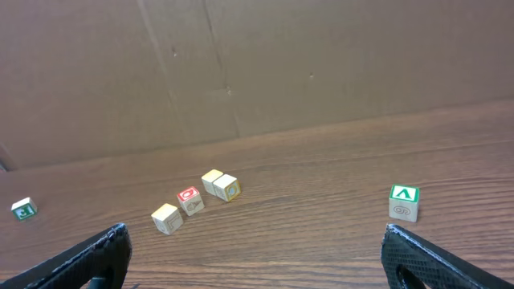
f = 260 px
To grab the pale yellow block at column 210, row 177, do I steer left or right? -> Left, I think.
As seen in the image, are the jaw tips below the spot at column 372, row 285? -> No.
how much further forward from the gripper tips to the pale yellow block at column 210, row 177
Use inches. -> 12.5 inches ahead.
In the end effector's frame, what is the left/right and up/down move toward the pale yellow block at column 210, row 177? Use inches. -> It's 3.2 inches left and 6.8 inches down in the gripper's frame.
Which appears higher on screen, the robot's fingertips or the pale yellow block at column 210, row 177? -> The pale yellow block at column 210, row 177 is higher in the picture.
